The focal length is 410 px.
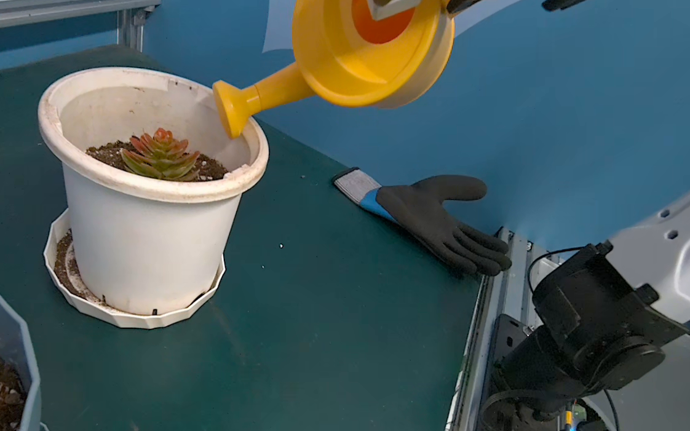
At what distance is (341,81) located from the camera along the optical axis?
0.30m

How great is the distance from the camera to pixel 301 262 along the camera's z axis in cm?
46.5

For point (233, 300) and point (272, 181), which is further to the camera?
point (272, 181)

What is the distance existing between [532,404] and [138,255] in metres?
0.37

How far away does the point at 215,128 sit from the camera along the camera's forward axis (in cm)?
36.0

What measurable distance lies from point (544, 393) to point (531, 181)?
1.128 ft

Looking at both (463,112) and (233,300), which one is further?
(463,112)

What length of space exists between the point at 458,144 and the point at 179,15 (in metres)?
0.49

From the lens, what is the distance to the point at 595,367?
36.2cm

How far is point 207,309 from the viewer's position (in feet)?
1.18

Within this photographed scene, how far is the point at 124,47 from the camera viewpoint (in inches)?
27.79

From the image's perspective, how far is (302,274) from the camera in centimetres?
45.0

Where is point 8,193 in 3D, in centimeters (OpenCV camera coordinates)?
(-33.4, -2.4, 36.2)

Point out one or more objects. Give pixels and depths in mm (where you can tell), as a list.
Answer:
- succulent (160,154): 302 mm
- black glove (436,216): 585 mm
- white pot (148,246): 275 mm
- yellow watering can (365,50): 291 mm
- soil (212,170)
- table (277,403): 318 mm

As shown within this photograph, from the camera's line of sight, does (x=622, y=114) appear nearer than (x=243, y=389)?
No

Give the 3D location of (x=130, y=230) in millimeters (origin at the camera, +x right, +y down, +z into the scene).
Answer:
(-148, 9, 265)

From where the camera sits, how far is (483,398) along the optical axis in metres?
0.42

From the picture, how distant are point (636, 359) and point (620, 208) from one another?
366mm
